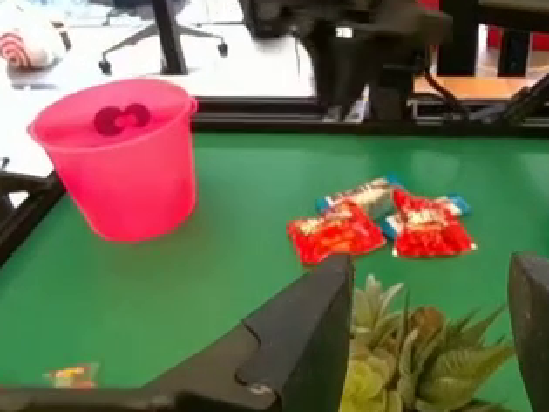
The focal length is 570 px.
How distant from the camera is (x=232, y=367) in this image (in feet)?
0.221

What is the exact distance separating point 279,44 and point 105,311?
9.197ft

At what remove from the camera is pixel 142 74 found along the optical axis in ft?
9.864

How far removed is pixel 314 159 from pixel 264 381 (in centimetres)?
60.9

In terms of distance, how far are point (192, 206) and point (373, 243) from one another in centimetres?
19.9

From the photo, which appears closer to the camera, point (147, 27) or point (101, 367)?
point (101, 367)

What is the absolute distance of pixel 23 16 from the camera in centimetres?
321.9

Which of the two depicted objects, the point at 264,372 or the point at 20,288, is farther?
the point at 20,288

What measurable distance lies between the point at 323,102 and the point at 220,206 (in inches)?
7.12

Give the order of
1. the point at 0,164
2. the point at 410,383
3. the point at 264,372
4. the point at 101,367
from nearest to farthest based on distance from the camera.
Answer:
the point at 264,372 < the point at 410,383 < the point at 101,367 < the point at 0,164

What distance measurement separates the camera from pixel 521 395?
1.272 ft

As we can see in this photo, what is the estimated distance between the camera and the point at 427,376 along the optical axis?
30.9 centimetres

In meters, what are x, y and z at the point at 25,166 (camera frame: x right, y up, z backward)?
(-0.989, 0.162, -2.439)

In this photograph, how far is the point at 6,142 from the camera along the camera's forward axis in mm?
2620

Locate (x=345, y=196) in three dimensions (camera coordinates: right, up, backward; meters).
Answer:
(0.077, 0.010, -0.590)

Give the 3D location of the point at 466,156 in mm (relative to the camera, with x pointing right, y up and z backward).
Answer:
(225, 58, -635)

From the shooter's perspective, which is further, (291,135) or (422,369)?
(291,135)

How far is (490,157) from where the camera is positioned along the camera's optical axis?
625 mm

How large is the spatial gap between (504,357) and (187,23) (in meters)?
3.307

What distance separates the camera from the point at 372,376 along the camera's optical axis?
1.076 ft

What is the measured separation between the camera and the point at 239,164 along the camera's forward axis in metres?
0.678

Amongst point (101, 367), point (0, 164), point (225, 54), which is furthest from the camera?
point (225, 54)

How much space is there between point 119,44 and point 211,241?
290.8 centimetres
